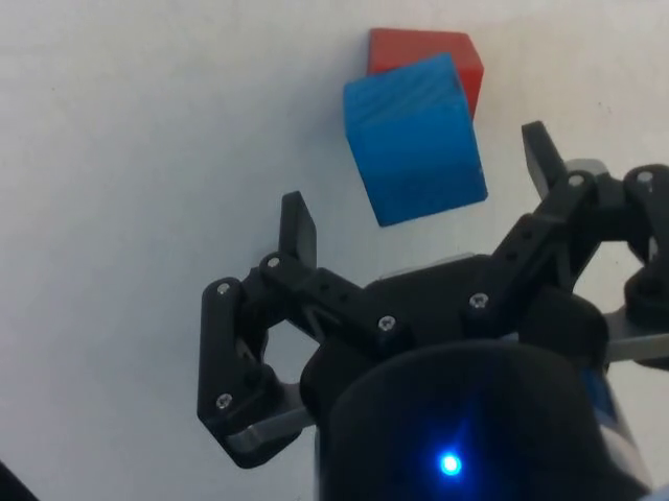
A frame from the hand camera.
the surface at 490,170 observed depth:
37 centimetres
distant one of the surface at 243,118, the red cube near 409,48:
the surface at 243,118
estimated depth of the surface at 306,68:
34 centimetres
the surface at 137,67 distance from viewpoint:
34 centimetres
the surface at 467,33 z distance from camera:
32 centimetres
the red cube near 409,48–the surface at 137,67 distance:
14 centimetres
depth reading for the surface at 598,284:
42 centimetres
